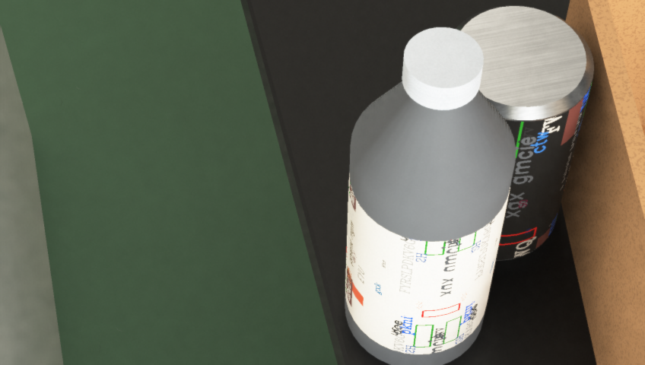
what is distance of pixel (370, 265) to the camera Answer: ~0.594 m
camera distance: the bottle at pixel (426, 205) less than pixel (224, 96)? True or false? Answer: true
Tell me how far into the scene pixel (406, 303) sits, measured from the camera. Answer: ~0.602 m
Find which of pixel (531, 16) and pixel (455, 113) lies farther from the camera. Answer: pixel (531, 16)
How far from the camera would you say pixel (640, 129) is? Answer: ~0.582 m
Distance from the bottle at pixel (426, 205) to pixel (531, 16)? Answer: ~0.124 m
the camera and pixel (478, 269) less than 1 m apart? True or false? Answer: true
